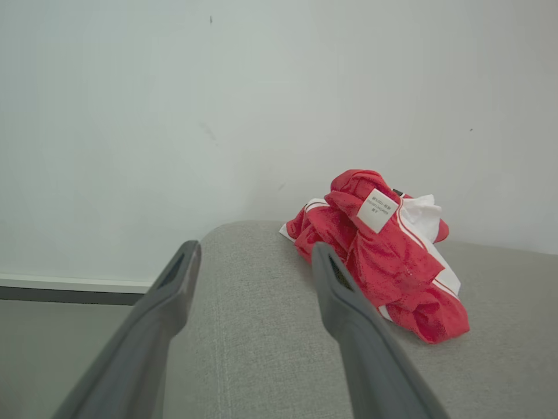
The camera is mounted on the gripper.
Prompt: Please give distance of the surface at (399,284) from the white sewn-in label at (378,210). Report lengths in cm. Answer in JSON.
Response: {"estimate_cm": 6.6}

Prompt: Is it the case that the red clothing at (387,273) lies farther from the camera than the surface at (56,157)? Answer in JSON.
Response: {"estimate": false}

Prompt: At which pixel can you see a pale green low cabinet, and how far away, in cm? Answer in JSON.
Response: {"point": null, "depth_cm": null}

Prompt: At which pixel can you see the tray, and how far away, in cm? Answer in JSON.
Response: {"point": null, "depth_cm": null}

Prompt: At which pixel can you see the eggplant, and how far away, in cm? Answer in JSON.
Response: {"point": null, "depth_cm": null}

Prompt: The seat at (265,349) closer than 50 cm to the lens? Answer in JSON.
Response: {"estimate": true}

